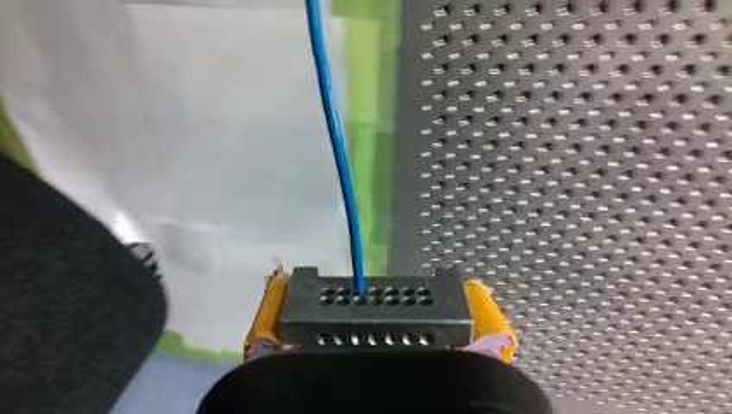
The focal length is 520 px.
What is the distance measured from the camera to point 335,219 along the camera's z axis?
496 millimetres

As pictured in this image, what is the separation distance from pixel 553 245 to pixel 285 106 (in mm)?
258

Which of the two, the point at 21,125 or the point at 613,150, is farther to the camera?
the point at 21,125

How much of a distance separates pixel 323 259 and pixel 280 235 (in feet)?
0.168

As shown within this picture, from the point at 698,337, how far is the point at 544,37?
306 mm

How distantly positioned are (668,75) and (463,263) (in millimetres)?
223

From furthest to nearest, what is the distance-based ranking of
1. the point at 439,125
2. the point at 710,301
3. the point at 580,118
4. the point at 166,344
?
1. the point at 166,344
2. the point at 710,301
3. the point at 439,125
4. the point at 580,118

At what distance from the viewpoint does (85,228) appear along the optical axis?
603mm

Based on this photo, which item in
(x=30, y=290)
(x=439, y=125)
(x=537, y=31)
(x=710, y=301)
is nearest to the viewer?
(x=537, y=31)

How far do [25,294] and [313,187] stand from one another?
1.051 feet

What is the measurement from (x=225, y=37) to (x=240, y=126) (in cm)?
8.1

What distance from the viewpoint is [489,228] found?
45.4 cm

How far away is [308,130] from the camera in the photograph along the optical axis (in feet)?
1.473

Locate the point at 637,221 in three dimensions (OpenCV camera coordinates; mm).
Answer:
(213, 0, 413)

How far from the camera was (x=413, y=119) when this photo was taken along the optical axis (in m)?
0.413

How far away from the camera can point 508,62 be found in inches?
14.49

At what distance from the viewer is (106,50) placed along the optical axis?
1.519ft

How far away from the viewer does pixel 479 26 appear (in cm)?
35.9

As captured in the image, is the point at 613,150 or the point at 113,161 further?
the point at 113,161

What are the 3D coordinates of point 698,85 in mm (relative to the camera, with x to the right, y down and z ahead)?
(220, -91, 348)

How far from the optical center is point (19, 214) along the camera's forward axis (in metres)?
0.558

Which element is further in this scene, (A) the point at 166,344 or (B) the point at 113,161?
(A) the point at 166,344

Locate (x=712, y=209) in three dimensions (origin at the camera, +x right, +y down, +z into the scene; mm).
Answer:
(257, -9, 390)
